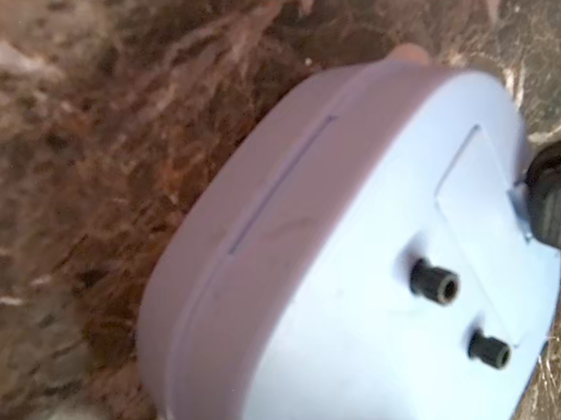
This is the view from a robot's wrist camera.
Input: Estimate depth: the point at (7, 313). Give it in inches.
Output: 3.2 in.
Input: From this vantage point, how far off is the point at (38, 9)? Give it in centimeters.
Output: 7.6 cm.
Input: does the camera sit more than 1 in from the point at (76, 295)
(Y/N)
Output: Y.
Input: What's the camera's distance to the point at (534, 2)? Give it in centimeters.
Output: 15.9 cm.
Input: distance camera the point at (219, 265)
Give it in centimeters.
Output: 7.7 cm.
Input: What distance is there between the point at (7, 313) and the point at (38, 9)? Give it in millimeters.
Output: 48 mm.
